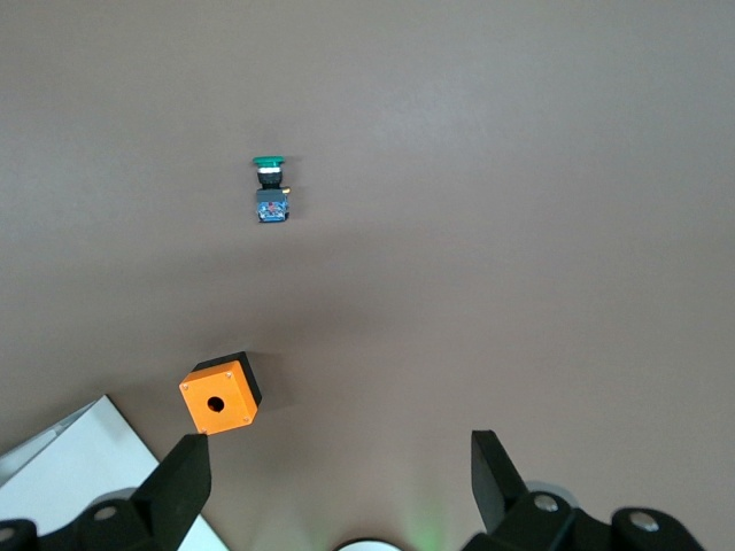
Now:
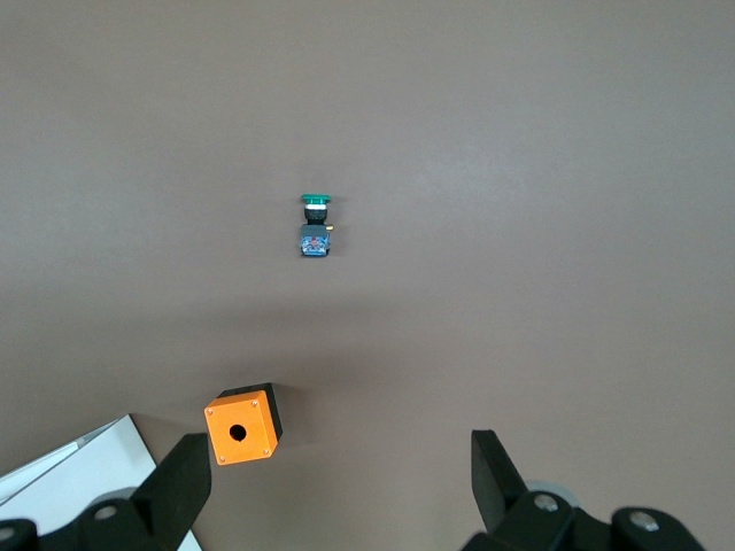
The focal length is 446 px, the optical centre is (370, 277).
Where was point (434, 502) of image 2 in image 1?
[415, 447]
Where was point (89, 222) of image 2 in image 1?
[28, 203]
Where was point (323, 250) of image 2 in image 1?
[281, 215]
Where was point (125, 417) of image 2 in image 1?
[102, 397]
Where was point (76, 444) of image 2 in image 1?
[55, 431]
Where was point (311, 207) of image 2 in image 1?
[265, 170]
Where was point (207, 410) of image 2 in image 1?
[182, 385]
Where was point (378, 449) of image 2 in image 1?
[357, 404]
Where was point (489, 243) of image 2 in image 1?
[452, 194]
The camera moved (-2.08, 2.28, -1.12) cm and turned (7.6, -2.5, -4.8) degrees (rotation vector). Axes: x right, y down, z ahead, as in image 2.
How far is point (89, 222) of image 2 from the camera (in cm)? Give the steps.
Same point in image 1: (28, 203)
Lens distortion: small
Without the rotation = (28, 203) rotated by (-7.6, 2.5, 4.8) degrees = (68, 238)
Disparity in x = 68 − 89 = -21 px
Pixels from centre = 68 − 370 = -302 px
Depth = (focal length × move right − pixels from centre × move ahead) ÷ disparity = (446 × (-2.08) − (-302) × (-1.12)) ÷ (-21) = (-927.68 − 338.24) ÷ (-21) = -1265.92 ÷ (-21) = 60.3 cm
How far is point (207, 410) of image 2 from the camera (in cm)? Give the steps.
Same point in image 1: (182, 385)
Lens distortion: small
Without the rotation = (182, 385) rotated by (-7.6, 2.5, 4.8) degrees = (187, 431)
Disparity in y = 431 − 410 = 21 px
Pixels from centre = 431 − 277 = 154 px
Depth = (focal length × move down − pixels from centre × move ahead) ÷ disparity = (446 × 2.28 − 154 × (-1.12)) ÷ 21 = (1016.88 − (-172.48)) ÷ 21 = 1189.36 ÷ 21 = 56.6 cm
